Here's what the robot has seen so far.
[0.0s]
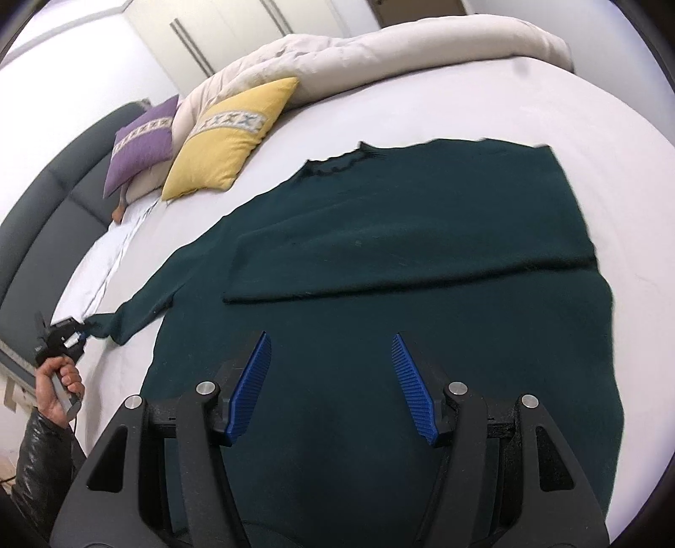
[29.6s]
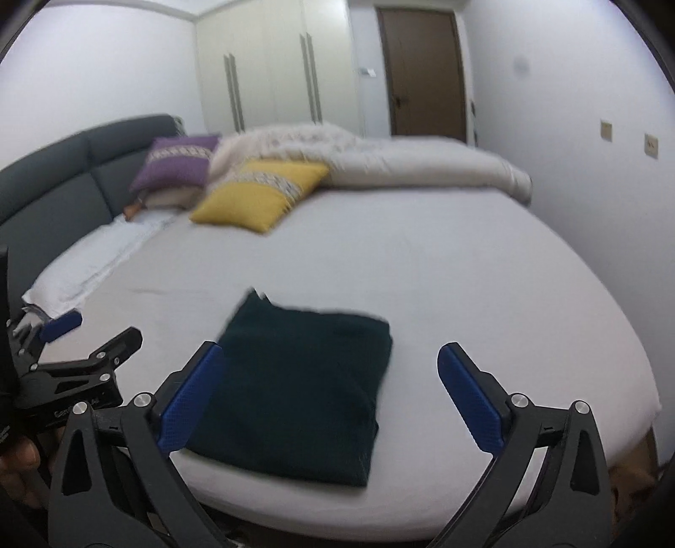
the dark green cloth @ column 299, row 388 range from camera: 33.1 centimeters
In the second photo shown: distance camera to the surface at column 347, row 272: 62.3 centimeters
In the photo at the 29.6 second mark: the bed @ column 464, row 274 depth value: 56.1 centimeters
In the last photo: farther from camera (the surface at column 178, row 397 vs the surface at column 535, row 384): the surface at column 535, row 384
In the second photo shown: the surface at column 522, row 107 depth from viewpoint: 120.3 centimeters
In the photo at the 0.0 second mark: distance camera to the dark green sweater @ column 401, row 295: 18.5 centimeters
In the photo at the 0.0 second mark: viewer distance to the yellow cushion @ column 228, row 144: 52.0 centimeters
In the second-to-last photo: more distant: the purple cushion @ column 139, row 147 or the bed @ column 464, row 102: the purple cushion
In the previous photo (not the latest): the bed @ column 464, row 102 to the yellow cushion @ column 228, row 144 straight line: 50.0 centimeters
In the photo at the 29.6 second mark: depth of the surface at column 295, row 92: 199.2 centimeters
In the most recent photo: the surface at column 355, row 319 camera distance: 43.2 centimeters
